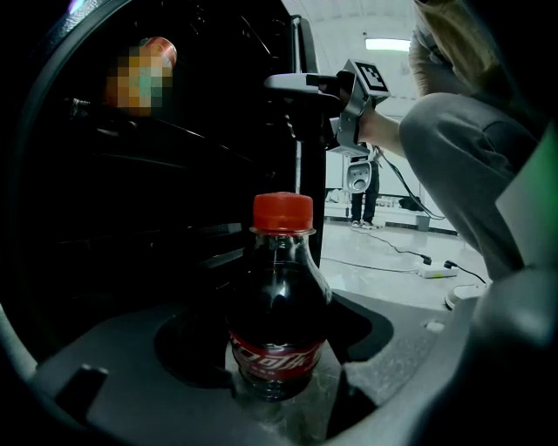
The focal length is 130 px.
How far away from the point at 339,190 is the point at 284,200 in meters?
2.695

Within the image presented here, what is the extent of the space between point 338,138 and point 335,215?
2441 mm

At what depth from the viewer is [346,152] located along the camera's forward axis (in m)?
0.178

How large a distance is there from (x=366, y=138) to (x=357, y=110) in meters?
0.048

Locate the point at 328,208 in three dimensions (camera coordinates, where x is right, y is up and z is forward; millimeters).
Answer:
(974, 274, 2505)

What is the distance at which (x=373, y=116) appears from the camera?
5.39 inches

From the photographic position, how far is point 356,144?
0.161 meters

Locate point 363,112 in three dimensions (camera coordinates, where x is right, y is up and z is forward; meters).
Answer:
(0.118, 0.155, 0.134)

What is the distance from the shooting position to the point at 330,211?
8.117ft

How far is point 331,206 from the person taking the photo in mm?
2467

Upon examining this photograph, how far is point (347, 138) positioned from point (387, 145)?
8.1 centimetres

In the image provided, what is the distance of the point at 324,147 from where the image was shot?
0.202 meters

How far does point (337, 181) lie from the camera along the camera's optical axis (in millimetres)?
2483

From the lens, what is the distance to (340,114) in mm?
145
